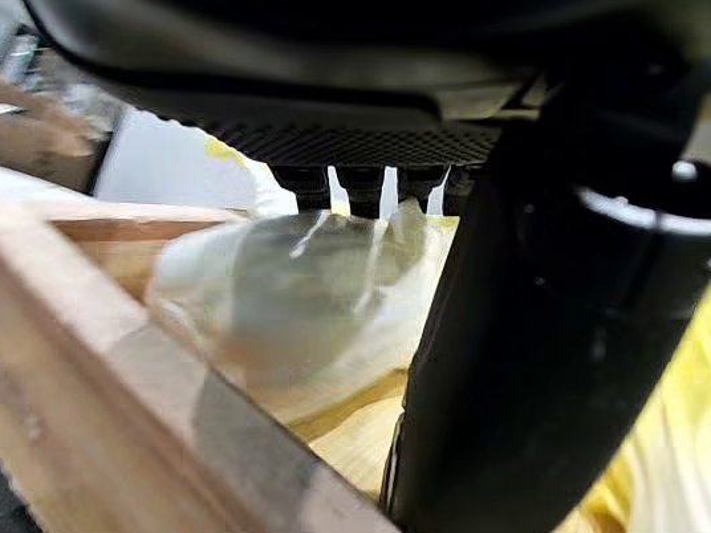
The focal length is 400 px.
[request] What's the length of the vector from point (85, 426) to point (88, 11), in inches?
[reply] 2.9 in.
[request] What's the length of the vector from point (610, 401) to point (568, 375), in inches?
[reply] 0.3 in.
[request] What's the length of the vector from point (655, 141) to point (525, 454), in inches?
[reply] 1.6 in.
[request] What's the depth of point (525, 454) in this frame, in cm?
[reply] 5.1 cm.
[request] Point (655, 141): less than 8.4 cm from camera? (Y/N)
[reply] Y.
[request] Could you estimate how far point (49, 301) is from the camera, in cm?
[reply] 8.8 cm.
